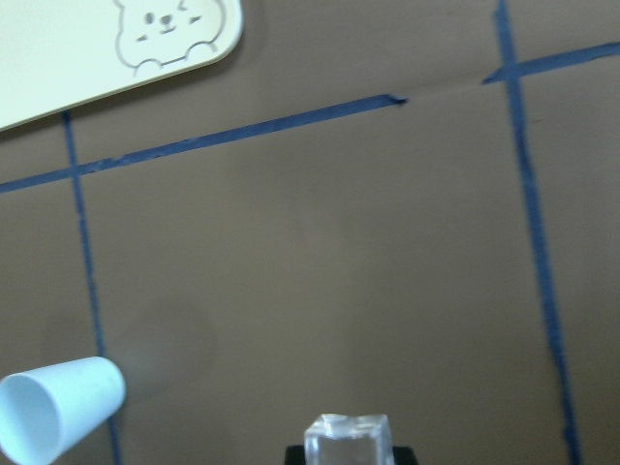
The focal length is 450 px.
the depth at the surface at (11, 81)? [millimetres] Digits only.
454
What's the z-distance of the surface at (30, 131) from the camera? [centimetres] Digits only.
45
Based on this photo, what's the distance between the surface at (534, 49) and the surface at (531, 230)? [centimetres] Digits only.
12
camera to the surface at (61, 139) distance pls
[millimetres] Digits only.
440
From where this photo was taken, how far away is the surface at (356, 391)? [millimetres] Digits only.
356
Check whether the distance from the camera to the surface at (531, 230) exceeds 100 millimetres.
yes
